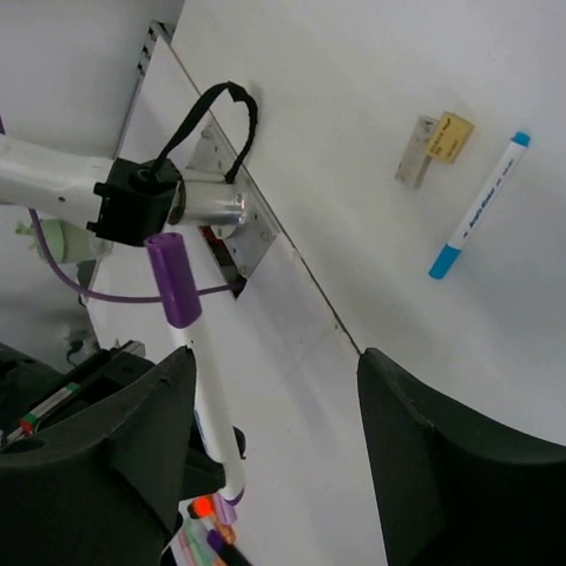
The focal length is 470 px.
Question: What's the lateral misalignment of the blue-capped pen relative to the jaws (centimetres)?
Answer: right by 14.6

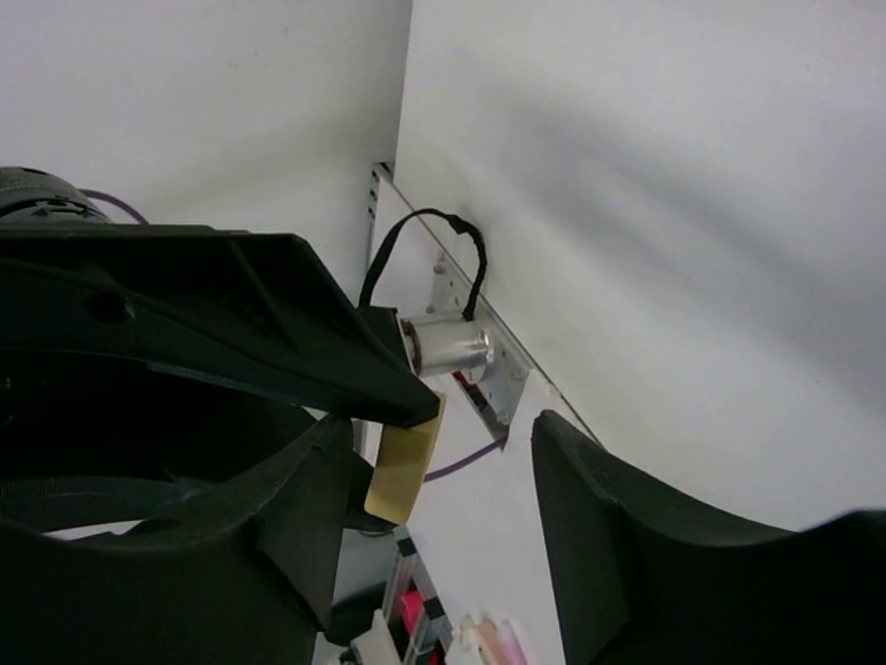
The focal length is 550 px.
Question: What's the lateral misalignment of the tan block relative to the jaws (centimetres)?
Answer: left by 1.1

